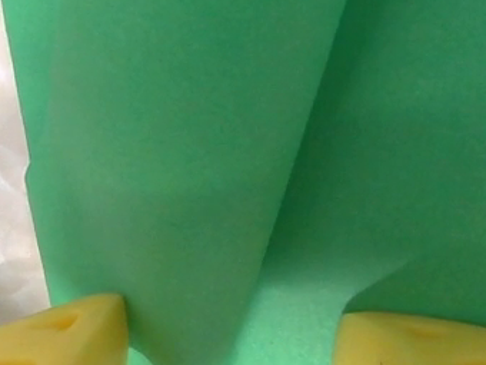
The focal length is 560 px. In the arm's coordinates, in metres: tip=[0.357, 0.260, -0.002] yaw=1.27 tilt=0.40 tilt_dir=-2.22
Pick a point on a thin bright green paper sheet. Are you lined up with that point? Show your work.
Thin bright green paper sheet: at (479, 179)
Going straight down, the gripper lands at: (247, 320)
Error right in the picture ~ 0.032 m
Error up in the picture ~ 0.032 m
Picture right, in the arm's axes = (cos(yaw), sin(yaw)) = (cos(1.27), sin(1.27)) = (0.296, 0.955)
Picture up, in the arm's axes = (-sin(yaw), cos(yaw)) = (-0.955, 0.296)
Move = error right * picture right + error up * picture up = 0.032 * (0.296, 0.955) + 0.032 * (-0.955, 0.296) = (-0.021, 0.040) m
New position = tip + move = (0.357, 0.260) + (-0.021, 0.040) = (0.336, 0.300) m
Distance to move = sqrt((-0.021)**2 + 0.040**2) = 0.045 m
Lined up (within 0.02 m)? 0.045 >= 0.02, so no
